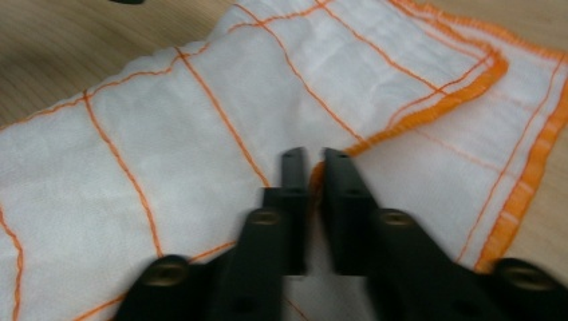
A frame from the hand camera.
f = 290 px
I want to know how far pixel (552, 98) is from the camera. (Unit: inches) approx. 5.6 inches
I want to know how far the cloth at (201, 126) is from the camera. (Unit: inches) approx. 5.3 inches
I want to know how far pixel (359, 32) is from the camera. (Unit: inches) approx. 6.6 inches
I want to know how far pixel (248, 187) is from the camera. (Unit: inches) approx. 4.0 inches
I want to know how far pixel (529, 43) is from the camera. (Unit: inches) approx. 6.3 inches
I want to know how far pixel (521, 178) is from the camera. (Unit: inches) approx. 4.7 inches
